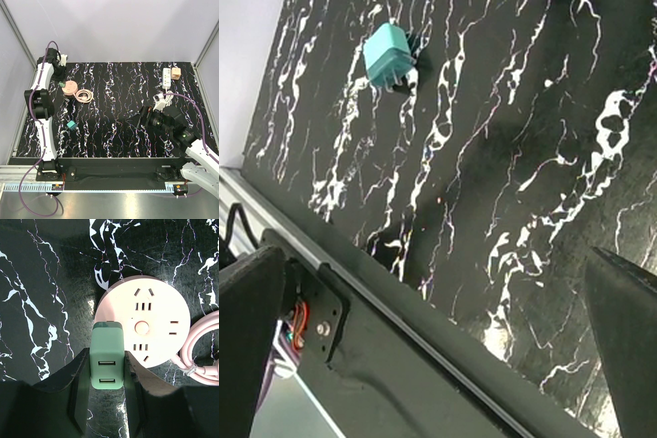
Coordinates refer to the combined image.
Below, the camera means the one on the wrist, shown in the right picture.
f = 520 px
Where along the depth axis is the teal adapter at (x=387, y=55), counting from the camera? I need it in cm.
47.1 cm.

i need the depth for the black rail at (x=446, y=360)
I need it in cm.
42.9 cm.

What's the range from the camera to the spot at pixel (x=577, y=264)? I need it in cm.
34.1 cm.

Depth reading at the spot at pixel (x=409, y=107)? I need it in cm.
47.9 cm.

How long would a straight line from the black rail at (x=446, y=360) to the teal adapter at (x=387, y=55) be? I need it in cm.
27.2 cm.

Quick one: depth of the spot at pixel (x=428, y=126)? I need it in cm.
45.8 cm.

